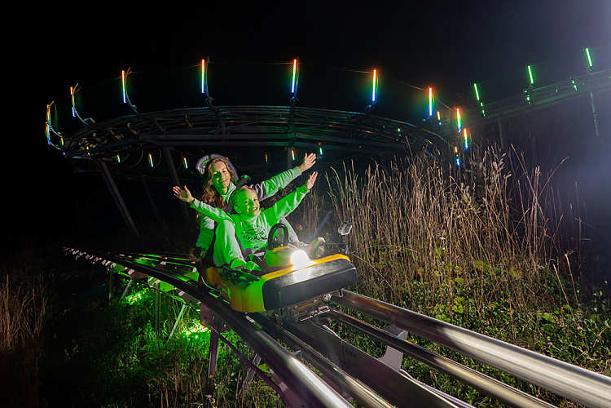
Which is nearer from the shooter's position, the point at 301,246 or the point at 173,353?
the point at 301,246

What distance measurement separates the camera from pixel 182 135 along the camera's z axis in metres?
7.70

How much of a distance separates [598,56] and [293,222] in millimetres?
9820

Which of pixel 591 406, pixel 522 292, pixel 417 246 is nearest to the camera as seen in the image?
pixel 591 406

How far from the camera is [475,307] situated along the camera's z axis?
234 centimetres

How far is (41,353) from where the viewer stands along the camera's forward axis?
3594mm

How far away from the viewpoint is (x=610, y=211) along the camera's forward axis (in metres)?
3.36

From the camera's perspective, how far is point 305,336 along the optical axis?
1858 millimetres

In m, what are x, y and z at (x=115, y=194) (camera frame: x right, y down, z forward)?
(-6.00, -0.30, 10.29)

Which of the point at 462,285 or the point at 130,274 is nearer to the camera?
the point at 462,285

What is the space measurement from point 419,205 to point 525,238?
2.78ft

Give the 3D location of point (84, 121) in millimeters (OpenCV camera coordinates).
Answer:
(-5315, -1987, 7840)

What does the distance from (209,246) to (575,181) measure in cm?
423

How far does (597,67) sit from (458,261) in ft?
32.8

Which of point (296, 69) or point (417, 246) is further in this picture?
point (296, 69)

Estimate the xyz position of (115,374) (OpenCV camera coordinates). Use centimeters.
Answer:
(-178, 159, 304)

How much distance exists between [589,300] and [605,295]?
0.34 feet

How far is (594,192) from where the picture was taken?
3.69 meters

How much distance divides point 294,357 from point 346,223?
0.73 m

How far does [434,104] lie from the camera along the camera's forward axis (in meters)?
6.93

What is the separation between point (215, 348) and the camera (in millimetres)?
2439

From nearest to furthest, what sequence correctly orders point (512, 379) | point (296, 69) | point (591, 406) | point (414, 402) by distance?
1. point (591, 406)
2. point (414, 402)
3. point (512, 379)
4. point (296, 69)

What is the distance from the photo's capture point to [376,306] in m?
1.78
